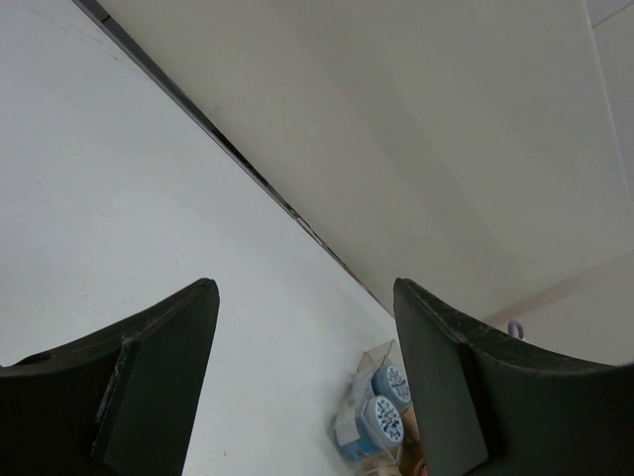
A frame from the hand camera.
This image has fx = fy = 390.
Question: How far away does the surface at [265, 293] sit from the point where this was shot in inches? Return JSON.
Answer: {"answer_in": 21.7}

Question: Depth to the surface at [511, 138], please. Measure in inches. Return JSON.
Answer: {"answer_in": 26.9}

Question: Can you tell me whether the surface at [418, 329] or the surface at [598, 166] is closer to the camera? Return JSON.
Answer: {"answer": "surface at [418, 329]"}

Question: Is the surface at [137, 322] in front of the surface at [610, 289], as seen from the camera? Return JSON.
Answer: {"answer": true}

Question: Please tell me the depth of the surface at [324, 35] as seen from the camera. Measure in inches. Return JSON.
Answer: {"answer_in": 22.5}

Question: How far off is the surface at [610, 289] from the surface at [418, 329] in inches? Return JSON.
Answer: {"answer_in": 38.2}

